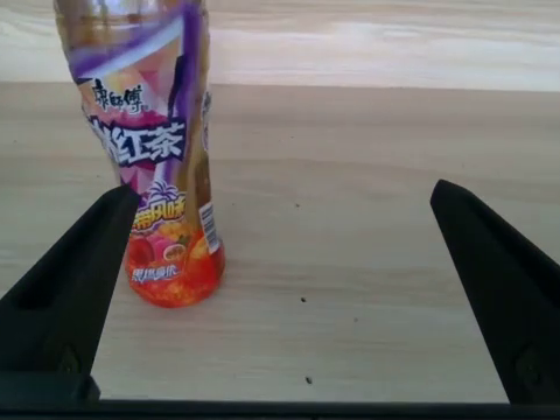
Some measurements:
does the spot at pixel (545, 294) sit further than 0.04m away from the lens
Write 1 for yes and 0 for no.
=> 1
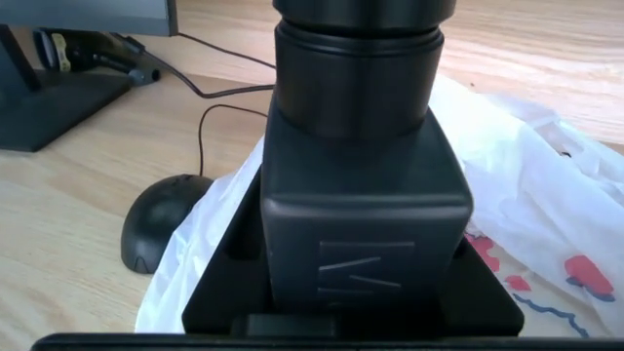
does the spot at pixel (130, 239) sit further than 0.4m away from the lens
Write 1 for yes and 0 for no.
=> 0
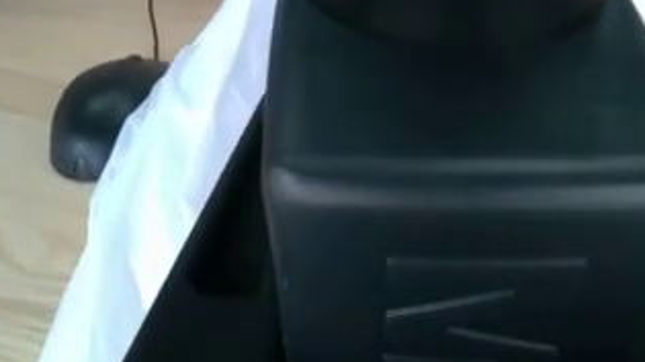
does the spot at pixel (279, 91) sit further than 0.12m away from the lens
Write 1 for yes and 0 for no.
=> 0
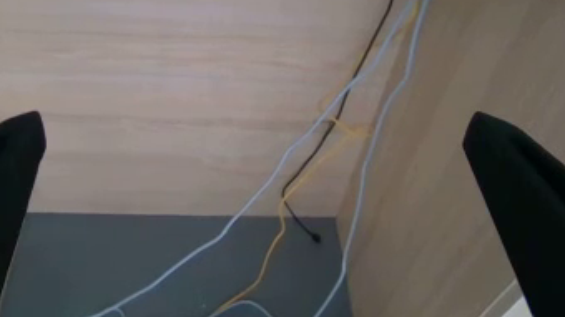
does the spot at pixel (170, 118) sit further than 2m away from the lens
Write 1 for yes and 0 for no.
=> 0
